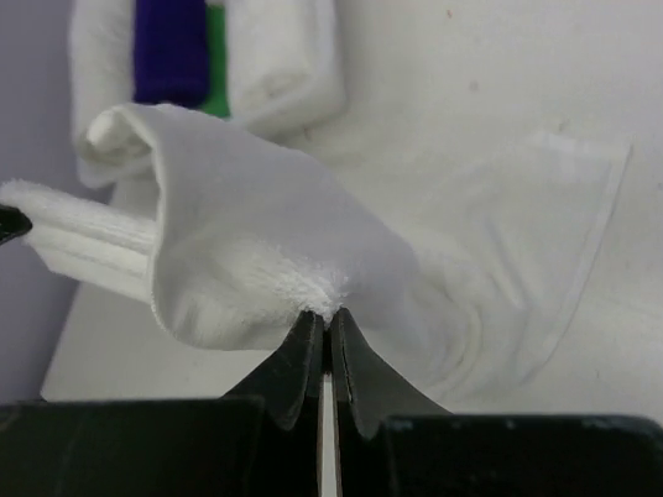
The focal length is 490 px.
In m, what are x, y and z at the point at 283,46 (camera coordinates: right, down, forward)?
(-0.045, -0.189, 0.458)

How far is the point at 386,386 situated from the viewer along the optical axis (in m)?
0.085

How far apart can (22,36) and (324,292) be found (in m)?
0.635

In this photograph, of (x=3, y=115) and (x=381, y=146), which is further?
(x=3, y=115)

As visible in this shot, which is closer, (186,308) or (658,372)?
(186,308)

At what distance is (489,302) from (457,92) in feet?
0.680

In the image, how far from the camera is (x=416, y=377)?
0.430m

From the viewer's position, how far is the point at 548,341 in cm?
38.2

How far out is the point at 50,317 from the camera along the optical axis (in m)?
0.716

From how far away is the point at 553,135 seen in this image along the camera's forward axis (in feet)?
1.370

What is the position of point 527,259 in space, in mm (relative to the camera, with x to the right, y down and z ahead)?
(164, 9, 405)

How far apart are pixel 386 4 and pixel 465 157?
21.4cm

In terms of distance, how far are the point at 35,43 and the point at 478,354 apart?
625mm

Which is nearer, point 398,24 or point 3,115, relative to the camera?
point 398,24

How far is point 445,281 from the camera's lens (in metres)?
0.437

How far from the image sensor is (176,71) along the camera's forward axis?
48.5 centimetres

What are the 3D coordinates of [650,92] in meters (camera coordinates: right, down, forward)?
(0.254, -0.125, 0.386)

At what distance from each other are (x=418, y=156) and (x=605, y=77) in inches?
6.72

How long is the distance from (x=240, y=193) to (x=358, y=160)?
14.04 inches

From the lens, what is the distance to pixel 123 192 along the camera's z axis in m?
0.714

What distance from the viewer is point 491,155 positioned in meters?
0.442

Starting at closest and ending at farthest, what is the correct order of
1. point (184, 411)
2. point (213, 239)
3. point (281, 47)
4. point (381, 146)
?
point (184, 411) < point (213, 239) < point (281, 47) < point (381, 146)

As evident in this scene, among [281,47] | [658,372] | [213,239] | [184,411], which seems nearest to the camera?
[184,411]
